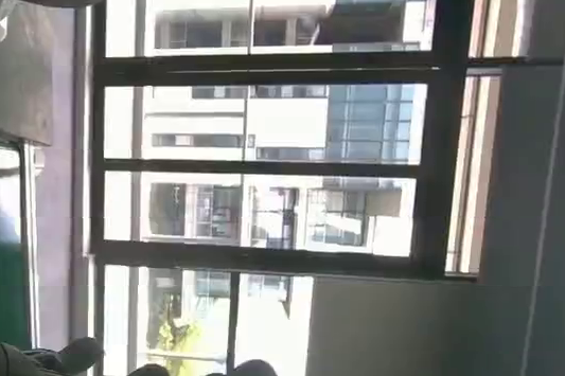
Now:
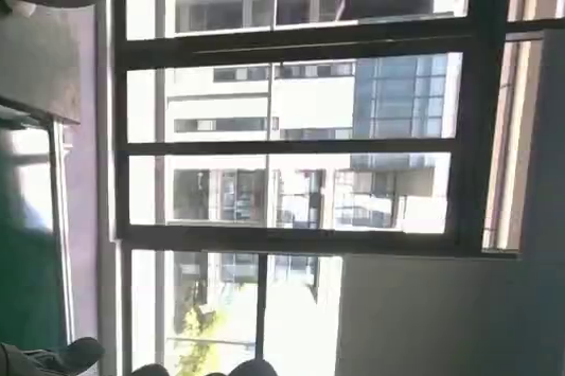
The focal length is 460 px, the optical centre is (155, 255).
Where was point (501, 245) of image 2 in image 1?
[464, 268]
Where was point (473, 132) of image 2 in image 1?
[436, 161]
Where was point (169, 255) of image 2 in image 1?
[143, 270]
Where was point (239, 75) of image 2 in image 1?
[216, 92]
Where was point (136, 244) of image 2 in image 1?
[109, 259]
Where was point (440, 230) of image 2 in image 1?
[406, 253]
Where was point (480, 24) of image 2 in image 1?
[444, 58]
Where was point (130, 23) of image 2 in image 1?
[110, 41]
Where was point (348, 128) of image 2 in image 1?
[321, 148]
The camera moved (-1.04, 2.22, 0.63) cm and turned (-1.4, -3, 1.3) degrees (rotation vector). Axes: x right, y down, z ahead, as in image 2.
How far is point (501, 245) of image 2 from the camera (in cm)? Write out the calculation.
In image 1: (464, 268)
Lens distortion: small
With the camera's turn undone = (464, 268) rotated by (1.4, 3, -1.3) degrees = (500, 249)
Disparity in y = 249 − 245 = 4 px, too small to triangulate
Depth ≈ 252.9 cm
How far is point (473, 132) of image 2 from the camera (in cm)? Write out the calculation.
In image 1: (436, 161)
Lens distortion: small
With the camera's turn undone = (436, 161) rotated by (1.4, 3, -1.3) degrees = (469, 139)
Disparity in y = 139 − 132 = 7 px, too small to triangulate
Depth ≈ 247.8 cm
